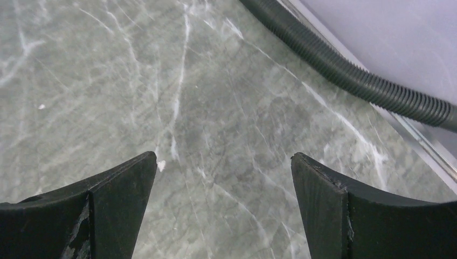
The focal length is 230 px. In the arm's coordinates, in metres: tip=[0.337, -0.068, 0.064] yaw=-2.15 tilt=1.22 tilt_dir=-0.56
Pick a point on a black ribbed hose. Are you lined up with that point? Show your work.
Black ribbed hose: at (430, 110)
Where the gripper would land, going straight down: (228, 172)
Gap right in the picture ≈ 0.174 m
Gap up in the picture ≈ 0.050 m
Picture right, in the arm's axes = (cos(yaw), sin(yaw)) = (cos(-2.15), sin(-2.15)) = (-0.547, -0.837)
Picture up, in the arm's axes = (-sin(yaw), cos(yaw)) = (0.837, -0.547)
Move = gap right × picture right + gap up × picture up = 0.174 × (-0.547, -0.837) + 0.050 × (0.837, -0.547) = (-0.053, -0.173) m
New position = tip + move = (0.337, -0.068) + (-0.053, -0.173) = (0.284, -0.241) m
Distance to move = √((-0.053)² + (-0.173)²) = 0.181 m
Lined up (within 0.02 m)? 0.181 ≥ 0.02, so no
